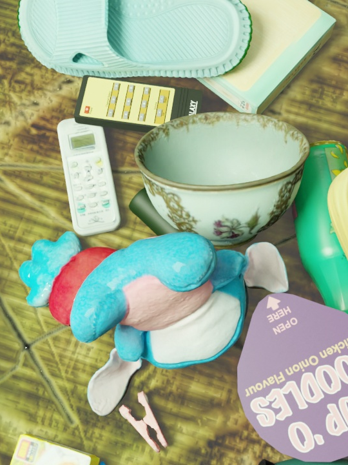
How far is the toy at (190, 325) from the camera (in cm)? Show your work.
Endpoints: (87, 387), (288, 282)
True span ≈ 19.8 cm
Apparent span = √((288 − 87)² + (387 − 282)²) = 227 px
Focal length ≈ 590 px
Distance = focal length × true span ÷ apparent span = 590 × 19.8 ÷ 227 = 51.5 cm
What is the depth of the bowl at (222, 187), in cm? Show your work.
Endpoints: (134, 154), (308, 154)
True span ≈ 16.7 cm
Apparent span = 308 − 134 = 174 px
Distance = focal length × true span ÷ apparent span = 590 × 16.7 ÷ 174 = 56.6 cm
